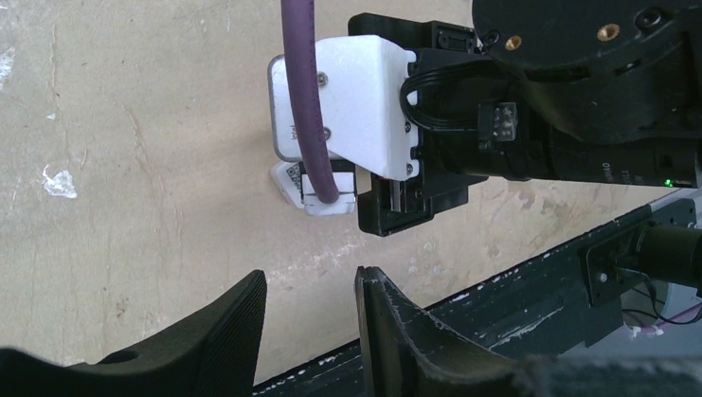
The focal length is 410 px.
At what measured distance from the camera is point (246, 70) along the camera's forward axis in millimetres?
286

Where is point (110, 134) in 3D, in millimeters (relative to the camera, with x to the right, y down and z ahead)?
(-153, -41, 253)

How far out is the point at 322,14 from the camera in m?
0.31

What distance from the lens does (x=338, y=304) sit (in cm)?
33.0

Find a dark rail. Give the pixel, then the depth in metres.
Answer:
(518,297), 0.410 metres

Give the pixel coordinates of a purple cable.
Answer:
(304,88)

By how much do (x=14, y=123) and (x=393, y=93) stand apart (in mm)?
224

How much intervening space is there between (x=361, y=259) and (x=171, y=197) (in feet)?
0.51

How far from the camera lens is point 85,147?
0.811 feet

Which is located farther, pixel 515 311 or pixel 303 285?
pixel 515 311

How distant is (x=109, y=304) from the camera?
0.848 feet

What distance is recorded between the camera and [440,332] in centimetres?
8.7

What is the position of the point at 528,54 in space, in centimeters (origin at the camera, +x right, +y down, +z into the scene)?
(4.6, -3.8, 10.8)

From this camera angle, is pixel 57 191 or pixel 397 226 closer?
pixel 397 226

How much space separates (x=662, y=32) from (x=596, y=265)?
0.42 m

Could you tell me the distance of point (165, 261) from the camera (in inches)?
10.68

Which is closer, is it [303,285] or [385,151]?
[385,151]

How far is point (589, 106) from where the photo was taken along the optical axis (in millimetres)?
118
